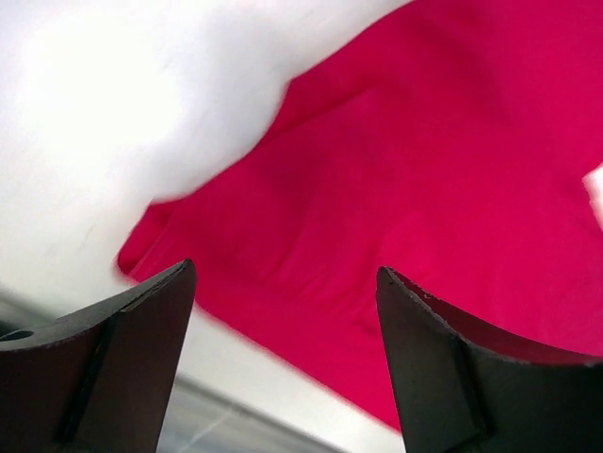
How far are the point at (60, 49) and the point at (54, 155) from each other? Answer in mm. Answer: Going straight from the point at (60, 49) to the point at (54, 155) covers 68 millimetres.
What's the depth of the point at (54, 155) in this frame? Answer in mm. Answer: The distance between the lens and the point at (54, 155) is 248 millimetres.
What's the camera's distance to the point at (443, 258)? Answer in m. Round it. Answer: From the viewpoint of this photo, the point at (443, 258) is 0.35 metres away.
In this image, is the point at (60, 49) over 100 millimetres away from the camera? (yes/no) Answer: Yes.
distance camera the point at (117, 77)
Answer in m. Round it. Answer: The camera is separated from the point at (117, 77) by 0.23 metres.
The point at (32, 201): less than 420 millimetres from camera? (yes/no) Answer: Yes.
